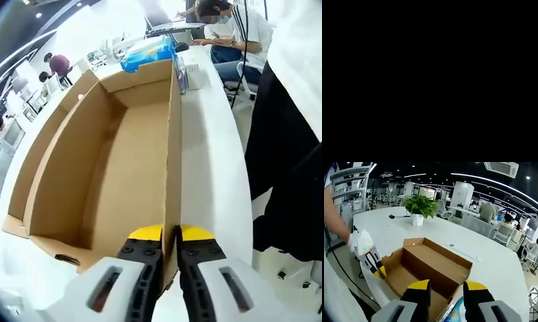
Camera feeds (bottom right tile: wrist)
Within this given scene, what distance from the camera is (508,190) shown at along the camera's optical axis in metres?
2.64

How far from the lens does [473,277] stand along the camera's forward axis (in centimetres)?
39.5

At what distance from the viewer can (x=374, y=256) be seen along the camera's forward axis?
0.27 m

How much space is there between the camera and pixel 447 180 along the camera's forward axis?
501.2 centimetres

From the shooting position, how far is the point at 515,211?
1881 mm

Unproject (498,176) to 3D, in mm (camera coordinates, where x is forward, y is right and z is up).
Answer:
(1917, 2480, 2633)

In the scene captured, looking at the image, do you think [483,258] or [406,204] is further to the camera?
[406,204]

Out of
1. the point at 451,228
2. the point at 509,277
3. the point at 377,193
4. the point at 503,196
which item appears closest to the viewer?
the point at 509,277

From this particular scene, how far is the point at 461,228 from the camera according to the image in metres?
1.05

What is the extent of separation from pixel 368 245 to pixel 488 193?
263.71 inches

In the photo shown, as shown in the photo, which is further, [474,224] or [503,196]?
[503,196]

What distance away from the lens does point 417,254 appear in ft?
1.23

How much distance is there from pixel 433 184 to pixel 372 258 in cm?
677.2

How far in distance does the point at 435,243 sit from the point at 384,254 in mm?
304

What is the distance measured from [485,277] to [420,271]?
0.35 metres

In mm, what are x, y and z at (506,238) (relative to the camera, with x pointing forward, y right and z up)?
(1690, 1959, 98)

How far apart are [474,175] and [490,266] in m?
4.26

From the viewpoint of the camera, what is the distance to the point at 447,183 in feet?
16.88

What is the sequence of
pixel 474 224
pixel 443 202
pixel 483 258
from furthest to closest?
pixel 443 202 → pixel 474 224 → pixel 483 258

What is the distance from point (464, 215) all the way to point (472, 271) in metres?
2.91

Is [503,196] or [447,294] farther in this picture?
[503,196]

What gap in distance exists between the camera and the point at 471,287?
0.257ft

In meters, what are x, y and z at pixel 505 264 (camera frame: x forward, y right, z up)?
(0.505, 0.586, -0.188)
